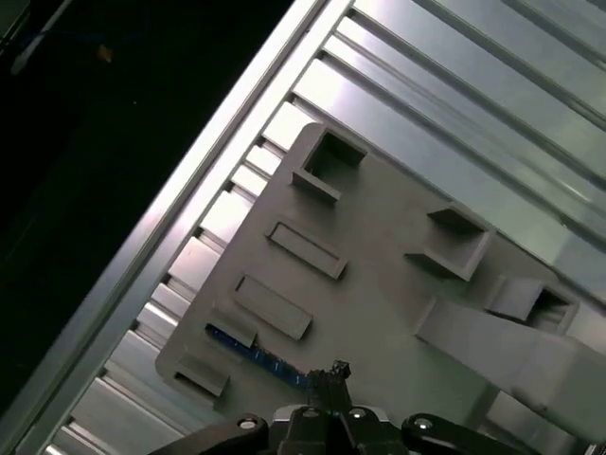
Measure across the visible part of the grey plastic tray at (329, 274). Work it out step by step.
Actual span ≈ 21.6 cm
Opposite edges: (231, 242), (488, 404)
Span in pixels = √((488 − 231)² + (404 − 242)²) = 304 px
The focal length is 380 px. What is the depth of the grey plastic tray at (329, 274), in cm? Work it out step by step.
Depth = focal length × actual span ÷ span in pixels = 380 × 21.6 ÷ 304 = 27.0 cm
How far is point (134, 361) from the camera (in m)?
0.262
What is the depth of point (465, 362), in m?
0.181
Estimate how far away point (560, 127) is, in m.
0.280
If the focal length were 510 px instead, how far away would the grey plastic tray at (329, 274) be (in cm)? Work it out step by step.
Depth = focal length × actual span ÷ span in pixels = 510 × 21.6 ÷ 304 = 36.2 cm
